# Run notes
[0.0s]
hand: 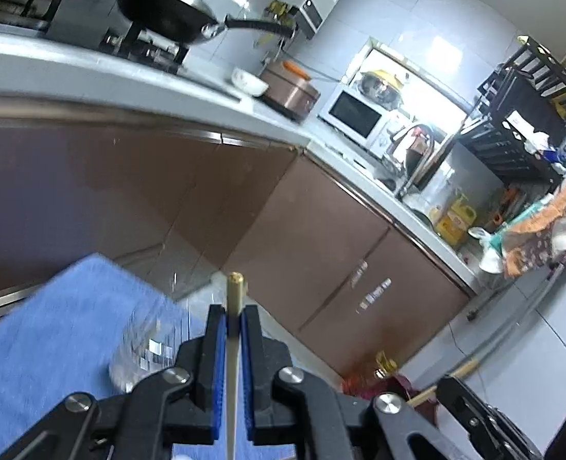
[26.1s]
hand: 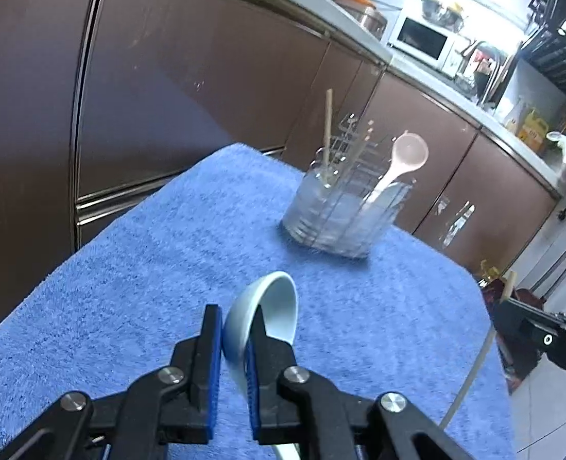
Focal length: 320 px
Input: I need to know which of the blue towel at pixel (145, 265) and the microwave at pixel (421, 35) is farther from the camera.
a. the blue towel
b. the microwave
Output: b. the microwave
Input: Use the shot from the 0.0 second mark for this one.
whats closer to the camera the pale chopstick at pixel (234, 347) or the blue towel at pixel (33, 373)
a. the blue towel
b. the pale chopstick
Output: b. the pale chopstick
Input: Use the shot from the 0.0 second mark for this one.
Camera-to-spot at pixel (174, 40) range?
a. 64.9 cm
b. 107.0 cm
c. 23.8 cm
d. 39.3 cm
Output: a. 64.9 cm
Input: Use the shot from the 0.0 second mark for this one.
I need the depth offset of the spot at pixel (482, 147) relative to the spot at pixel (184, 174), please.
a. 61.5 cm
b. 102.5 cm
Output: a. 61.5 cm
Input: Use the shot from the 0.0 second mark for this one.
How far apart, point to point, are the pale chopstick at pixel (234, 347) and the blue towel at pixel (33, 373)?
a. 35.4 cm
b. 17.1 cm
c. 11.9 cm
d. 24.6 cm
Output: a. 35.4 cm
